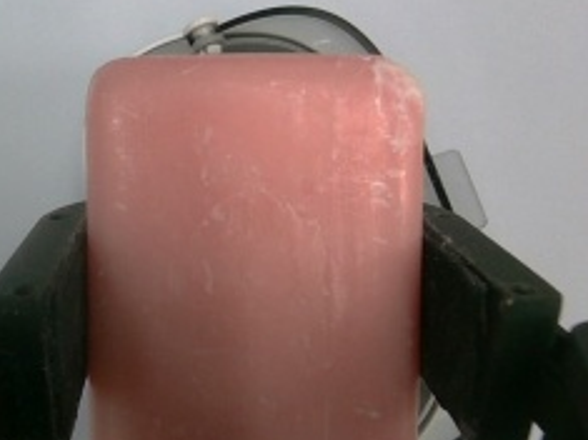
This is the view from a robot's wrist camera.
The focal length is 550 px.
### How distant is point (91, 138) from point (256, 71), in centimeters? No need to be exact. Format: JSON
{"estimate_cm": 3}

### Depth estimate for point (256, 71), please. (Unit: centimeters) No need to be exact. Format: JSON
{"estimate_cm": 8}

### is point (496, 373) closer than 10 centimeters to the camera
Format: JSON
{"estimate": true}

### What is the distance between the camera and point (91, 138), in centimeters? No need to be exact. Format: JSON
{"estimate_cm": 8}

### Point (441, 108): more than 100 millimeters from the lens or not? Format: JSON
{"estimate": true}

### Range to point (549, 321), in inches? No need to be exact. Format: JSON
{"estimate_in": 3}

